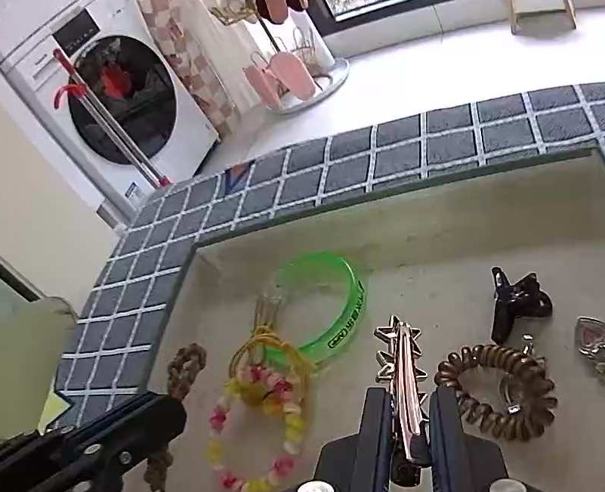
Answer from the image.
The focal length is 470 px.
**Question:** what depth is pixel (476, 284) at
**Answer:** 23.7 centimeters

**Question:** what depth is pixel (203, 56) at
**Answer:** 183.0 centimeters

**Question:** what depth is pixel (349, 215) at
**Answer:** 29.2 centimeters

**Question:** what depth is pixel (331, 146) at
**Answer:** 40.6 centimeters

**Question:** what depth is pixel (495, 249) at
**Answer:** 24.7 centimeters

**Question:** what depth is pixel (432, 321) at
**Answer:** 23.8 centimeters

